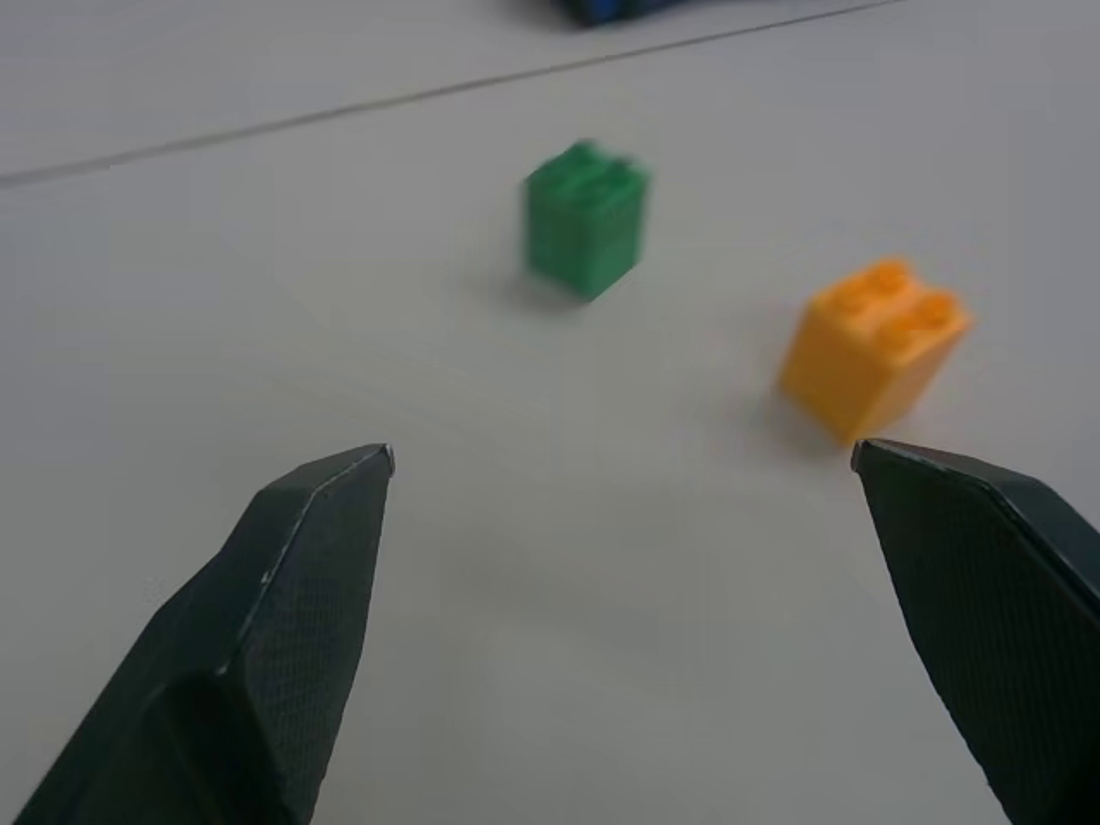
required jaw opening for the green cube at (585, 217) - 3.7 cm
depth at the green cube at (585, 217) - 19.3 cm
